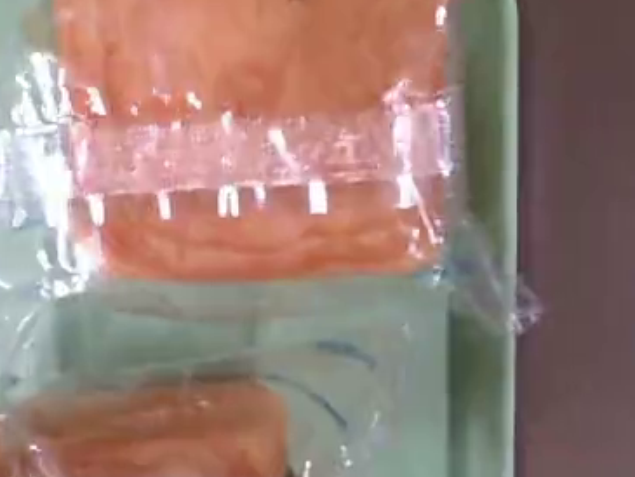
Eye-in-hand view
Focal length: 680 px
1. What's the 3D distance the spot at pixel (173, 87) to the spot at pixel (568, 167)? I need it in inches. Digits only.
4
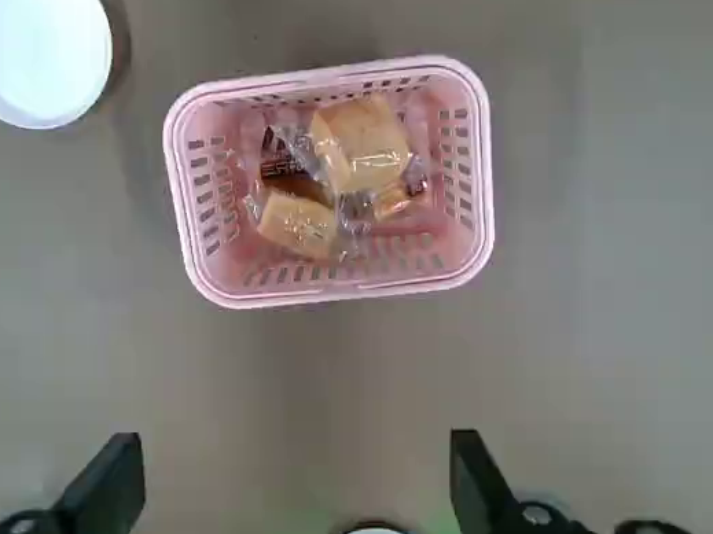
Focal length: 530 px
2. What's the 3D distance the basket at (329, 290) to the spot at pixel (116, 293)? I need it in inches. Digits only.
12
